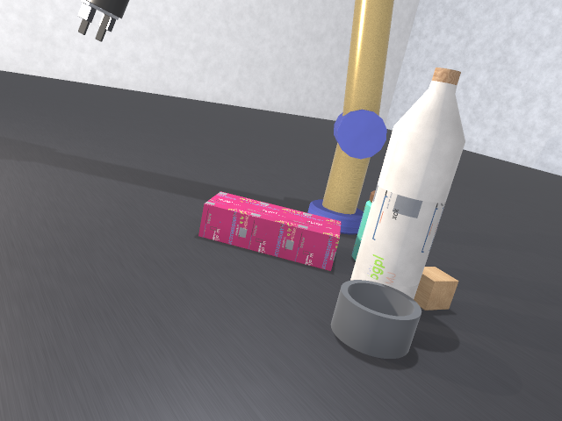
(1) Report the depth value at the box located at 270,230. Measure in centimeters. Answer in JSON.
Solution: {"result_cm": 71.3}
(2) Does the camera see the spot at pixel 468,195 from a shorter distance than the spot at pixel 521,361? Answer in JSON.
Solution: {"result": false}
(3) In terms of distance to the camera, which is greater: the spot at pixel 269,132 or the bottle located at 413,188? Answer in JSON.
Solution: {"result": "spot at pixel 269,132"}
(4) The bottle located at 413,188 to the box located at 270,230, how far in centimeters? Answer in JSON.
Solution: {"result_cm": 23.0}
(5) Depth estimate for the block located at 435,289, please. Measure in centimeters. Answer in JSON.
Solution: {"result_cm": 64.7}
